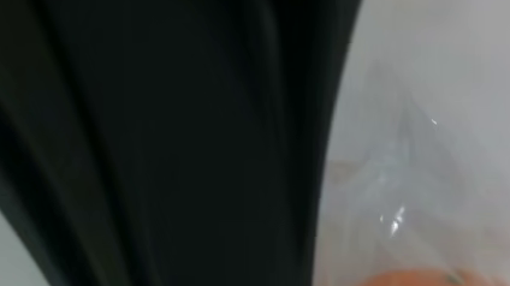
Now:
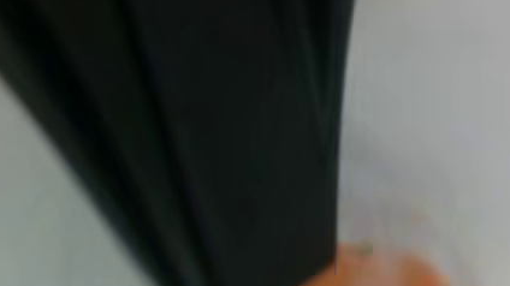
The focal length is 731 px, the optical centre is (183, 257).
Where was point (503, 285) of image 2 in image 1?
out of view
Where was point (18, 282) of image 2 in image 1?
out of view
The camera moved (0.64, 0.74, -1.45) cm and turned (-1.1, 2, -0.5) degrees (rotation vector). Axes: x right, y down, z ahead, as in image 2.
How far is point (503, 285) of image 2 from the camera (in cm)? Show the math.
In image 1: out of view, so can't triangulate
Depth ≈ 30.2 cm
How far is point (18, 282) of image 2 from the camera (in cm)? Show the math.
In image 1: out of view, so can't triangulate
Depth ≈ 25.7 cm
